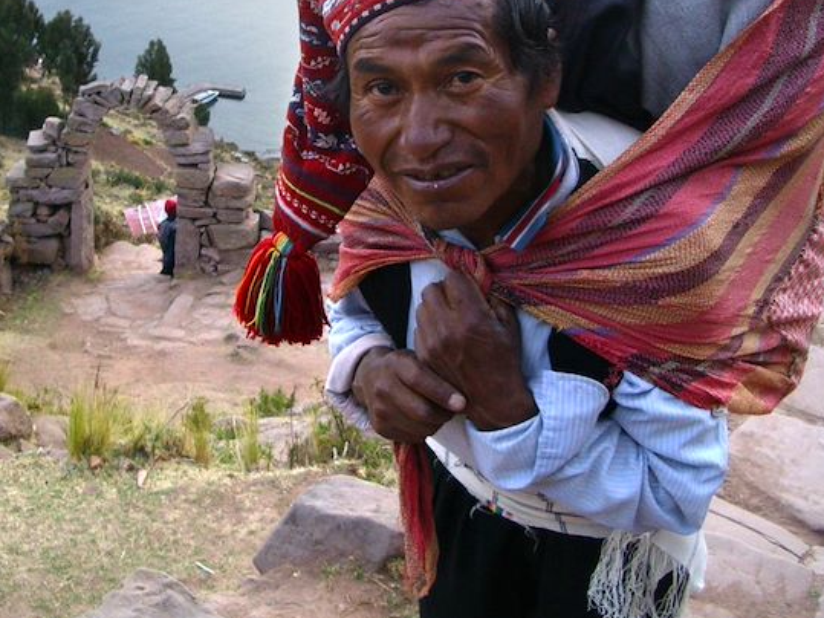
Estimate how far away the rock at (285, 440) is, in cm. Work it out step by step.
Endpoints: (257, 435), (308, 435)
Actual size ≈ 27.5 cm
Size in the image = 308 − 257 = 51 px
Focal length ≈ 880 px
Depth = focal length × actual size / size in the image = 880 × 27.5 / 51 = 474.5 cm
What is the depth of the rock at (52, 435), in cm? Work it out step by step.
Endpoints: (50, 414), (50, 450)
Actual size ≈ 21.1 cm
Size in the image = 450 − 414 = 36 px
Depth = focal length × actual size / size in the image = 880 × 21.1 / 36 = 515.8 cm
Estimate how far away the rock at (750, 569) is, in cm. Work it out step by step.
Endpoints: (708, 565), (810, 602)
Actual size ≈ 33.1 cm
Size in the image = √((810 − 708)² + (602 − 565)²) = 109 px
Depth = focal length × actual size / size in the image = 880 × 33.1 / 109 = 267.2 cm
